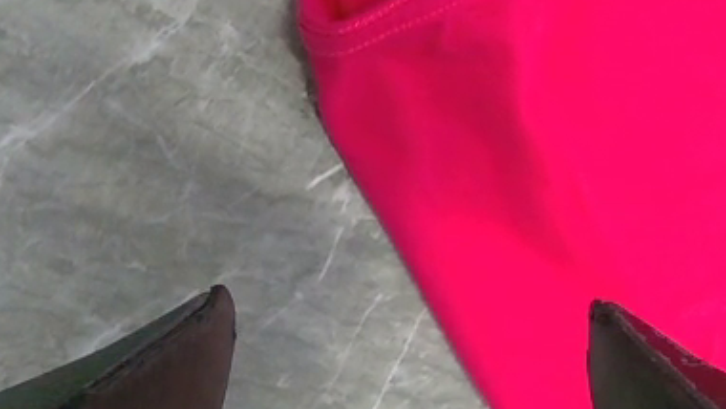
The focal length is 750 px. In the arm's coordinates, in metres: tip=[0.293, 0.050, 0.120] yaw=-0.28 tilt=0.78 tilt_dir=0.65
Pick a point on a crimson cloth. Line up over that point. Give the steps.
Crimson cloth: at (587, 100)
Spot straight below the gripper: (247, 194)
Error right in the image ≈ 0.132 m
Error up in the image ≈ 0.025 m
Image right, in the arm's axes = (cos(yaw), sin(yaw)) = (cos(-0.28), sin(-0.28)) = (0.961, -0.276)
Image up, in the arm's axes = (-sin(yaw), cos(yaw)) = (0.276, 0.961)
Move = error right * image right + error up * image up = 0.132 * (0.961, -0.276) + 0.025 * (0.276, 0.961) = (0.134, -0.012) m
New position = tip + move = (0.293, 0.050) + (0.134, -0.012) = (0.427, 0.038) m
Length of the move = sqrt(0.134^2 + (-0.012)^2) = 0.135 m
Lined up to begin with (within 0.02 m)? 0.135 >= 0.02, so no
